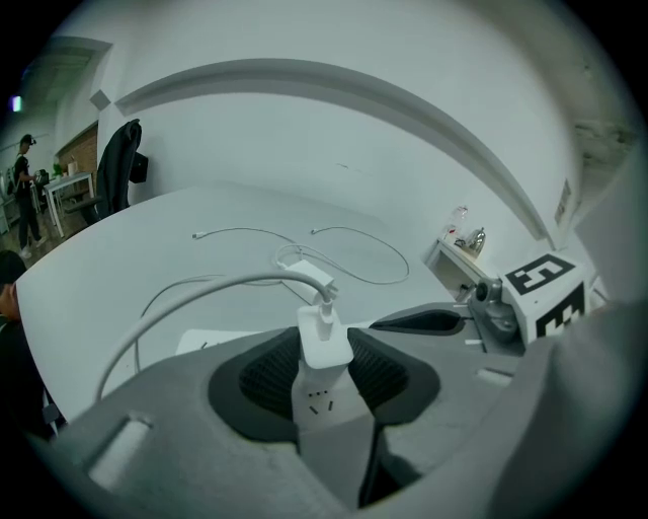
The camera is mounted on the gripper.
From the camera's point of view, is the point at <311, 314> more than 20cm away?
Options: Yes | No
No

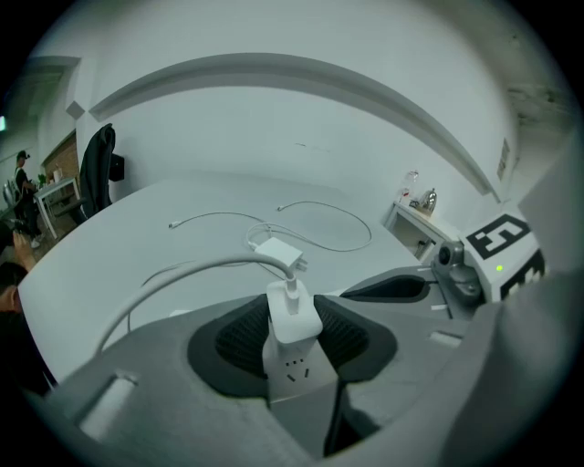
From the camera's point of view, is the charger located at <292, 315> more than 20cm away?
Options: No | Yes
No

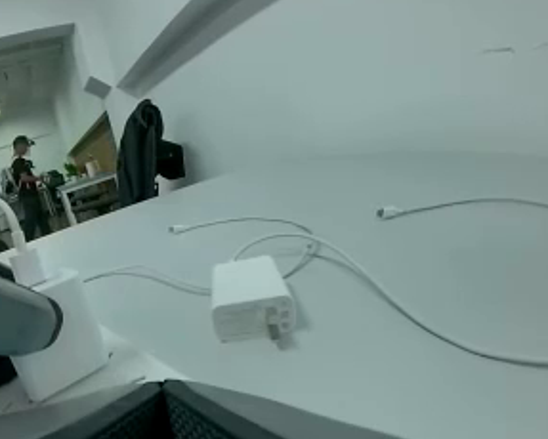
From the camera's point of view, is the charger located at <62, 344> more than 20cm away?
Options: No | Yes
No

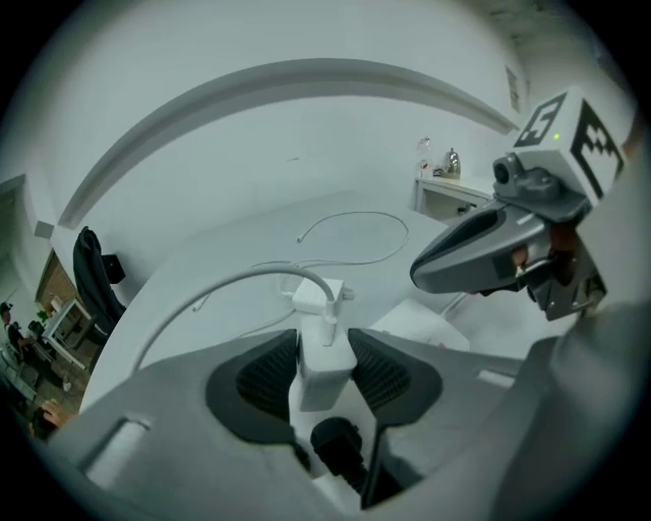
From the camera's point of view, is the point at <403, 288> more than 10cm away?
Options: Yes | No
Yes

